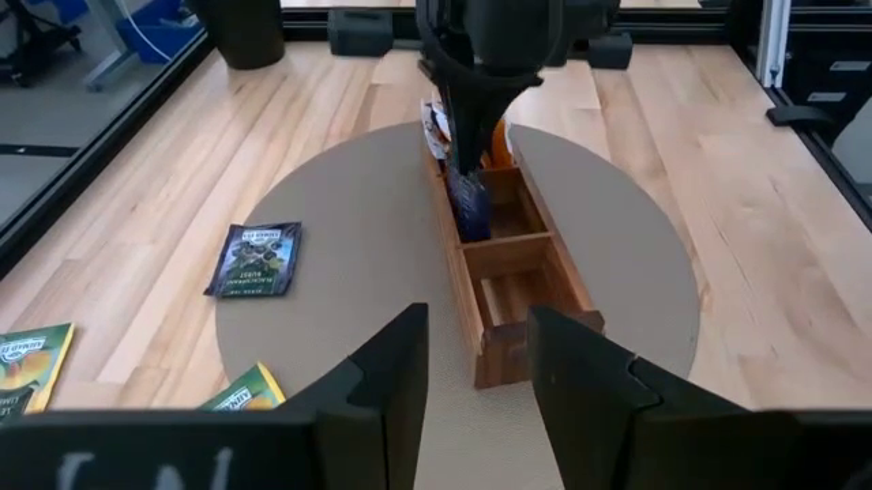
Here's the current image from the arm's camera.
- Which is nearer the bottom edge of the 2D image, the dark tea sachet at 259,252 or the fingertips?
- The fingertips
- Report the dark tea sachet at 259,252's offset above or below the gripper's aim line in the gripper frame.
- Down: 7 cm
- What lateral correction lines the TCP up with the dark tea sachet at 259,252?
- Left: 16 cm
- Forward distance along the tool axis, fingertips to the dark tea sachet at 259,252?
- 24 cm
